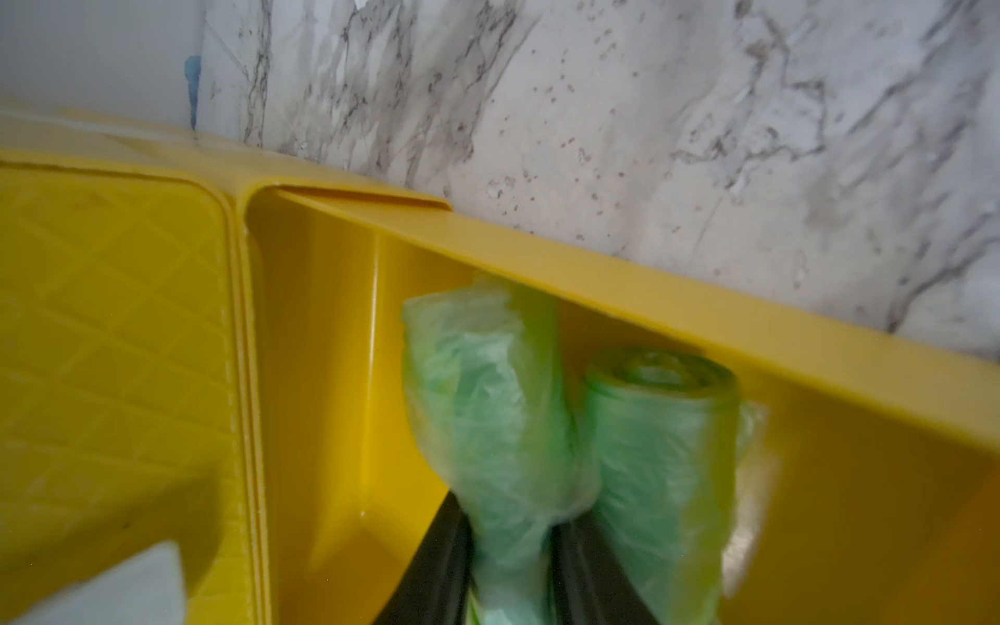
fingertip offset to the pulled-out yellow plastic drawer at [880, 485]	right 91mm / up 14mm / back 4mm
